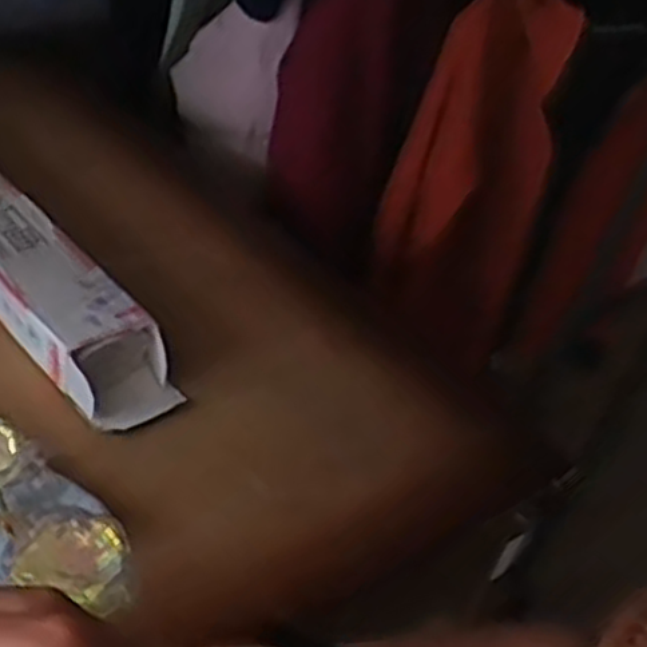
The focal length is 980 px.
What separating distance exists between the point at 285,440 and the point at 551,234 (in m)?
0.664

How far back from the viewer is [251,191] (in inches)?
49.82

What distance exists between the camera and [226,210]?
1247 millimetres

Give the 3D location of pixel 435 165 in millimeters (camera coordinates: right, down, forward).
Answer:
(135, -197, 1345)

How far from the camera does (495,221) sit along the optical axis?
4.626ft

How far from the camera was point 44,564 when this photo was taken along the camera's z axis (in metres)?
0.490

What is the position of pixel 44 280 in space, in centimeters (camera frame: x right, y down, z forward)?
(-28.3, -4.5, 97.7)

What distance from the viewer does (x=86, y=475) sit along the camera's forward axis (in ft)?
2.943

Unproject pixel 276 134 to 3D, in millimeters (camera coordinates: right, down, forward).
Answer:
(-73, -257, 1414)

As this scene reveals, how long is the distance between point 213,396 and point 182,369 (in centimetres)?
4.3

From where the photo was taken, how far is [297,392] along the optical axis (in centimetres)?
98.1

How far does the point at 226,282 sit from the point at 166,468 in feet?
0.807

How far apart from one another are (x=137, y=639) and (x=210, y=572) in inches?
22.21

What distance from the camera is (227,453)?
36.96 inches

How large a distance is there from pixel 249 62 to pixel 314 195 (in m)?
0.202

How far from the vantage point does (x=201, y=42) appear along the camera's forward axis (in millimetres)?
1440

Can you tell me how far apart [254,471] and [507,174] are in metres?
0.614

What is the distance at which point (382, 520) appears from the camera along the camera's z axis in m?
0.923
